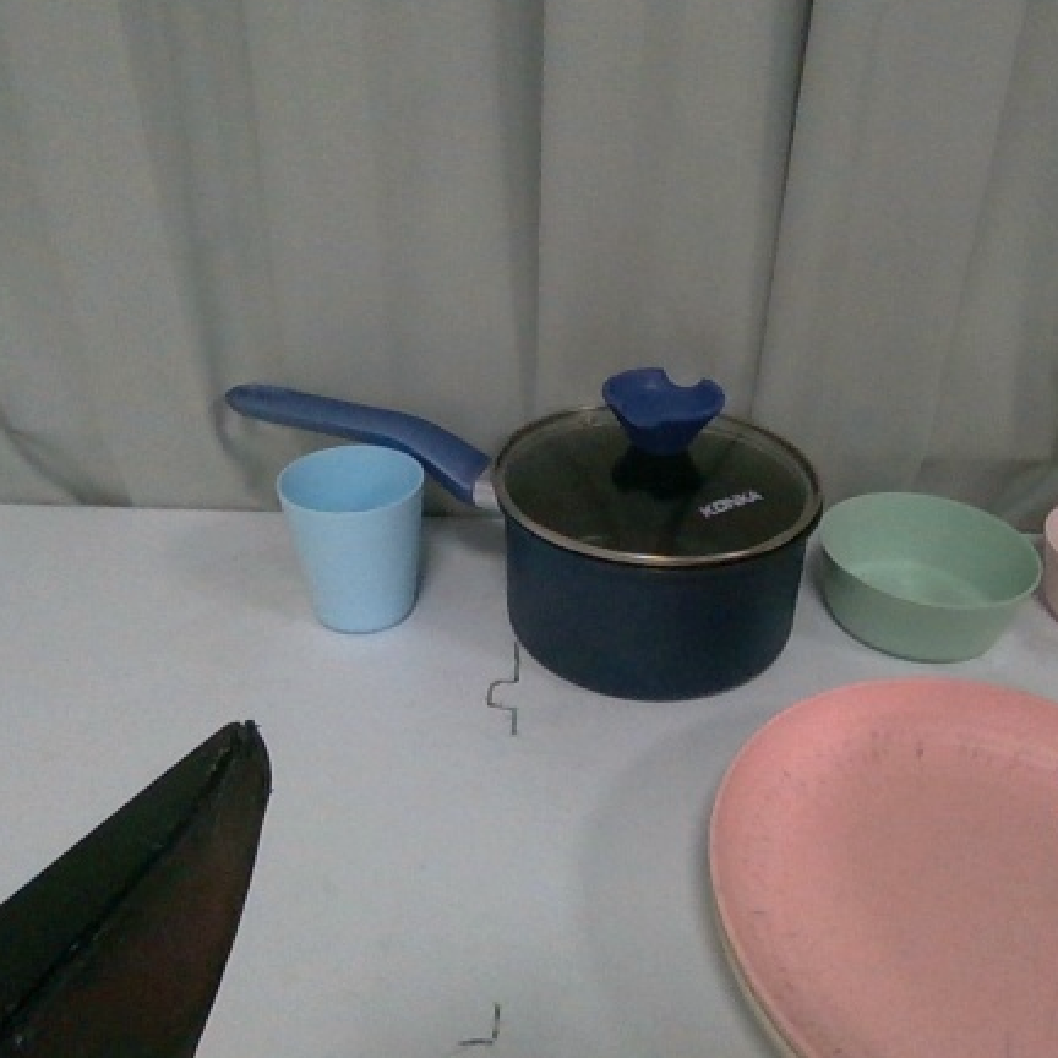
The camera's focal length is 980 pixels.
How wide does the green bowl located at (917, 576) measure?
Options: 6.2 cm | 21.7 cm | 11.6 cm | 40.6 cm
11.6 cm
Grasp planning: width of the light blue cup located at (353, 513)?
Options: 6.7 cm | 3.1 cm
6.7 cm
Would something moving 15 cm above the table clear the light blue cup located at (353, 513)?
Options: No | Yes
Yes
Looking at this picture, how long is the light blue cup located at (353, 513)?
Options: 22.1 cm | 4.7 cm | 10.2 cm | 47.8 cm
10.2 cm
